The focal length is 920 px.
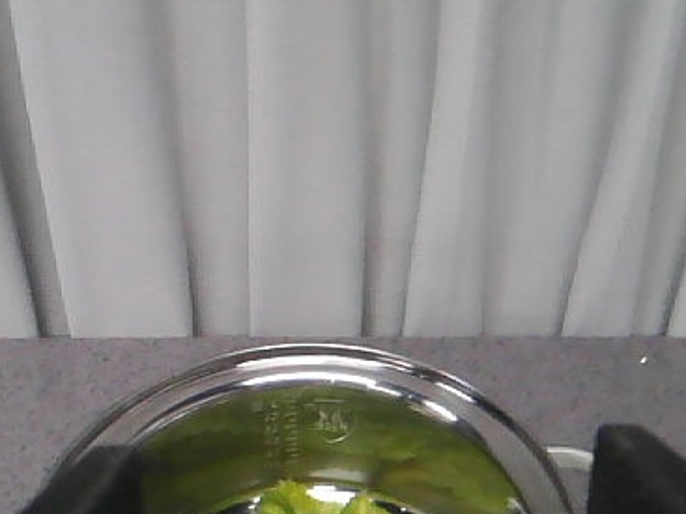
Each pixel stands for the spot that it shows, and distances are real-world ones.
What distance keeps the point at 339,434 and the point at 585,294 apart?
0.300 metres

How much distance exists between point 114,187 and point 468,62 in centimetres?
26.5

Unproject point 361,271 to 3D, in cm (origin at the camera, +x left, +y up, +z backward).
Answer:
(-1.4, -1.2, -72.0)

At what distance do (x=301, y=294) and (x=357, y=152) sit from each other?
12.4 centimetres

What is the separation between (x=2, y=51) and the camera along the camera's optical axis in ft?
2.069

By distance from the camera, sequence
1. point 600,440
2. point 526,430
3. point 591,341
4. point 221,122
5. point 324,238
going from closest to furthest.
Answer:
point 600,440 < point 526,430 < point 221,122 < point 324,238 < point 591,341

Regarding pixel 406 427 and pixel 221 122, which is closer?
pixel 406 427

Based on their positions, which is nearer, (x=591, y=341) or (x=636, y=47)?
(x=636, y=47)

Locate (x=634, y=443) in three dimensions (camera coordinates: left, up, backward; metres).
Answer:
(-0.035, -0.022, -0.110)

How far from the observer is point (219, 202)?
69.3cm

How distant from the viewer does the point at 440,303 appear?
0.729 meters

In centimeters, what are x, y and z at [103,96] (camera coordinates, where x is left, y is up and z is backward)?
(16.2, 10.9, -63.3)

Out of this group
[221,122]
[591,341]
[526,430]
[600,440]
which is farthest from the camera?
[591,341]

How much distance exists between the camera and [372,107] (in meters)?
0.663

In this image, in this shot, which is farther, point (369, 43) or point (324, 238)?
point (324, 238)

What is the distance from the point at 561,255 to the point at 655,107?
0.138m

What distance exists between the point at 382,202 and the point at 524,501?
0.326 meters

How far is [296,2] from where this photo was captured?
1.961ft

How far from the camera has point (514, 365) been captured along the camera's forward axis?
0.726 metres

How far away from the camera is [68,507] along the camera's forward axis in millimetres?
96

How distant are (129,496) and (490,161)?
1.943 ft

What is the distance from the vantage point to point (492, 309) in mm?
751

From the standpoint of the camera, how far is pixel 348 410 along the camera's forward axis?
19.46 inches
